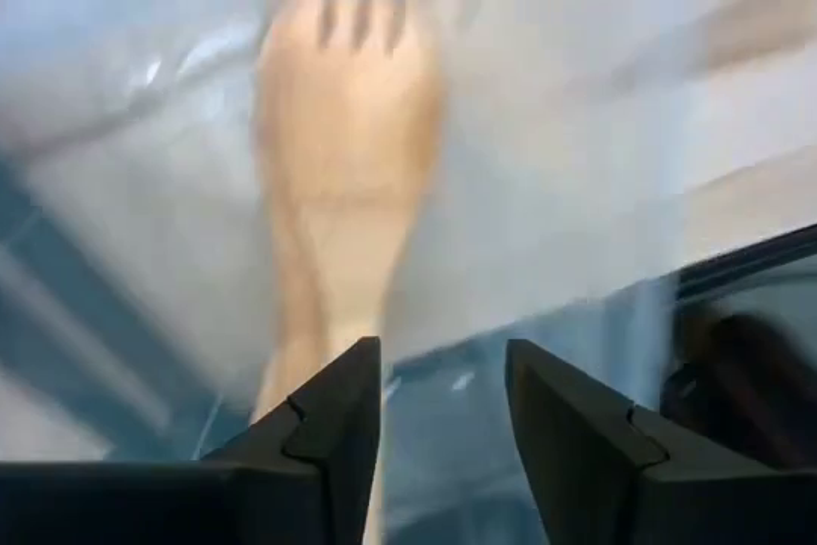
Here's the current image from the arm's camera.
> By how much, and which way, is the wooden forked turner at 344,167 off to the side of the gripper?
33 mm to the left
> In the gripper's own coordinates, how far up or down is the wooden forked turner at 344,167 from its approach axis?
28 mm up
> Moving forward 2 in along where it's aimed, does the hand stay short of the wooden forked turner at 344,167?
yes
